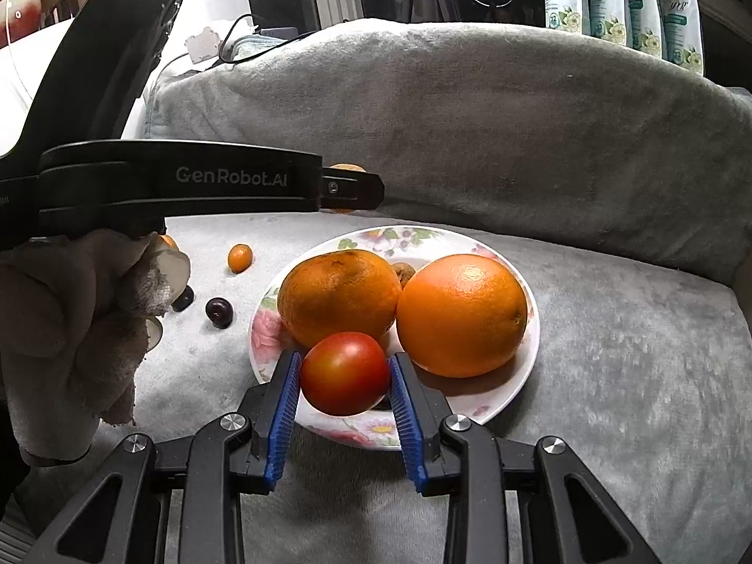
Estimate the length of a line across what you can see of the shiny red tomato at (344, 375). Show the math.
Real size ≈ 3.1 cm
Opposite edges: (331, 335), (356, 413)
Size in pixels = √((356 − 331)² + (413 − 335)²) = 82 px
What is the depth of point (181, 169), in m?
0.069
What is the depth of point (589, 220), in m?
0.233
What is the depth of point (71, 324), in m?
0.083
